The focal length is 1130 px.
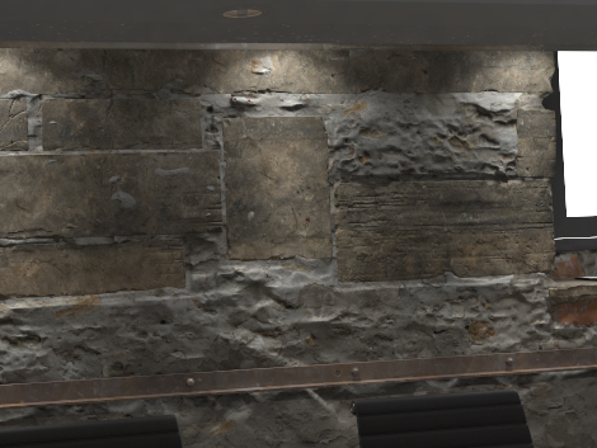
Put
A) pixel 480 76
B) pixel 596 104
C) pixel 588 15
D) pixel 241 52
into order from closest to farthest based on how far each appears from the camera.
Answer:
pixel 588 15 < pixel 241 52 < pixel 480 76 < pixel 596 104

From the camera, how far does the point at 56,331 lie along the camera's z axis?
3.46m

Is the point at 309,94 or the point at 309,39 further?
the point at 309,94

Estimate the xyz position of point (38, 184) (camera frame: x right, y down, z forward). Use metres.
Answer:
(-0.81, -0.12, 3.45)

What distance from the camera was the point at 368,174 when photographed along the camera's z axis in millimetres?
3821

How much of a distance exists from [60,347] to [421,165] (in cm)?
136

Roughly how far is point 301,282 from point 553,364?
94 centimetres

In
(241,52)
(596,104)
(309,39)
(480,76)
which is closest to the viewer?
(309,39)

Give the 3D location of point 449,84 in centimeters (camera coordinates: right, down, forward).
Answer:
(51, -48, 394)

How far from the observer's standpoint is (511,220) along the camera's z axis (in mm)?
4004

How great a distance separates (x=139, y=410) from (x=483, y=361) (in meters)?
1.19

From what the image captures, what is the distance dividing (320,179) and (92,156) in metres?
0.77

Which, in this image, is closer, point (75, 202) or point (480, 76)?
point (75, 202)

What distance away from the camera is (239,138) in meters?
3.68

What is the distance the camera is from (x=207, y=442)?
11.9 feet

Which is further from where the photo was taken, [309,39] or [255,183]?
[255,183]

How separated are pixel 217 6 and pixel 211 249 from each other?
1.65 meters

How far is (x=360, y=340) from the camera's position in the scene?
12.5 feet

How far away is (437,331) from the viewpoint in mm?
3886

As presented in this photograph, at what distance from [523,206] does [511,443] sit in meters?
1.17

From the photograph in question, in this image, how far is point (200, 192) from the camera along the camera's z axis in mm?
3626

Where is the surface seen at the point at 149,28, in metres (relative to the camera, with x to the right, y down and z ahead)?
(-0.27, -0.36, 2.03)

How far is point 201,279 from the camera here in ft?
11.9
